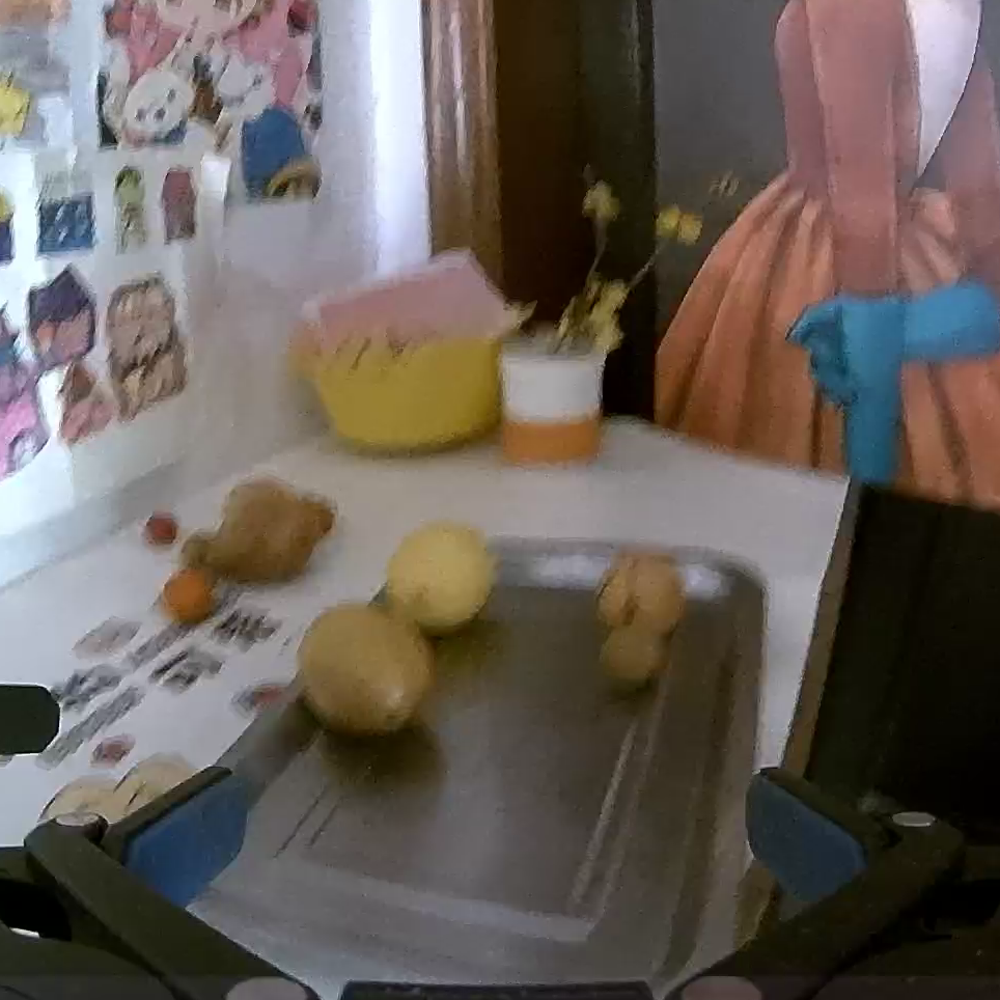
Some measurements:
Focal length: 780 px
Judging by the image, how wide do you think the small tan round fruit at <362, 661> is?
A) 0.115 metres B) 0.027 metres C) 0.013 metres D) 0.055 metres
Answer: D
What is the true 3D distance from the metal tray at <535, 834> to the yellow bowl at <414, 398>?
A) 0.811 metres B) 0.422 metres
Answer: B
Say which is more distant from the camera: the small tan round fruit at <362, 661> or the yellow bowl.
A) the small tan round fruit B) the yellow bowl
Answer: B
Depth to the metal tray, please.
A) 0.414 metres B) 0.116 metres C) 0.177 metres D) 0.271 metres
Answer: D
